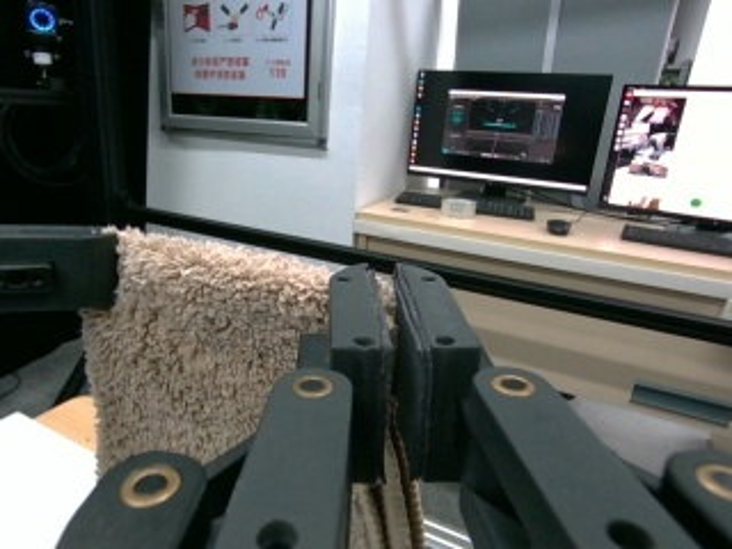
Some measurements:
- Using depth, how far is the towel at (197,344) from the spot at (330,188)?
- 137.4 cm
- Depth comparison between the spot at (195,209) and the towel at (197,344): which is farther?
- the spot at (195,209)
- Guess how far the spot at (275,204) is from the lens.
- 157.4 cm
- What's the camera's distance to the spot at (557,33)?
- 169.6 cm
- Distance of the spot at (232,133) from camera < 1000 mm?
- nope
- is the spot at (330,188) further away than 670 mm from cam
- yep
